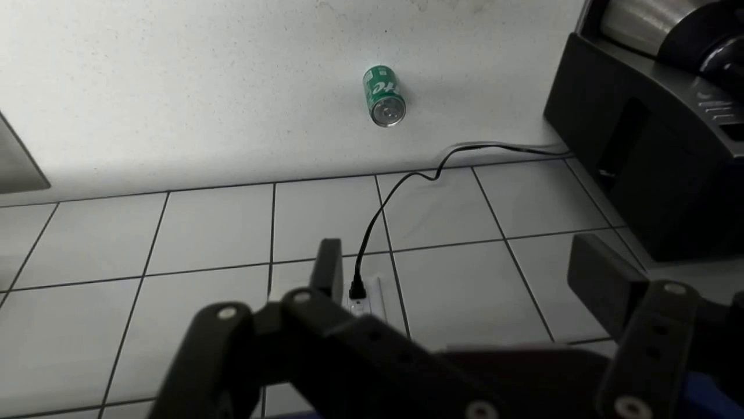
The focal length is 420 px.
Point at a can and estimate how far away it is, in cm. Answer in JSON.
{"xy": [386, 103], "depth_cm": 63.6}
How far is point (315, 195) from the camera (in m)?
0.825
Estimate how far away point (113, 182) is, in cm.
79.4
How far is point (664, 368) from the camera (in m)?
0.078
